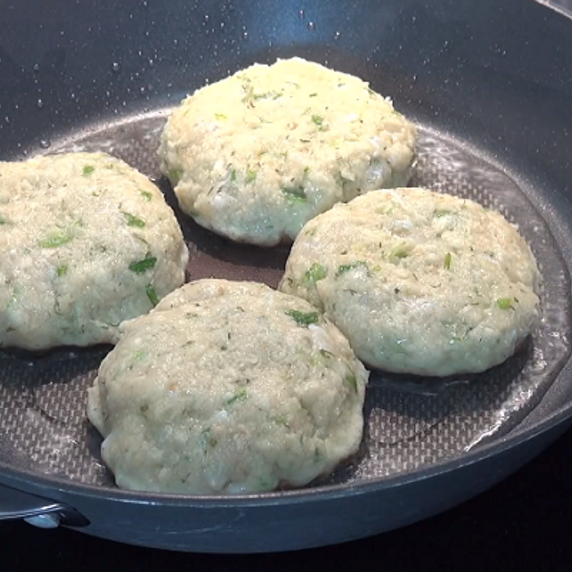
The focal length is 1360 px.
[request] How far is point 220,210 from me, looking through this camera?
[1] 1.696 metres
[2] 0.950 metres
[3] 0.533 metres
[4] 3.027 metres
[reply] 3
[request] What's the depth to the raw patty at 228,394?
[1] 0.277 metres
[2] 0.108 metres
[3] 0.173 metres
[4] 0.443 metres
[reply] 4
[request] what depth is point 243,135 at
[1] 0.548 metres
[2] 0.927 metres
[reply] 1
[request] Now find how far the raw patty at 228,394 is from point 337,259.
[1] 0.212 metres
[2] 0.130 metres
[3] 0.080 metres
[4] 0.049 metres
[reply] 3
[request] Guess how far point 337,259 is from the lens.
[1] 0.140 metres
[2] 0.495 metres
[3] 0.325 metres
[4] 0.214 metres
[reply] 2
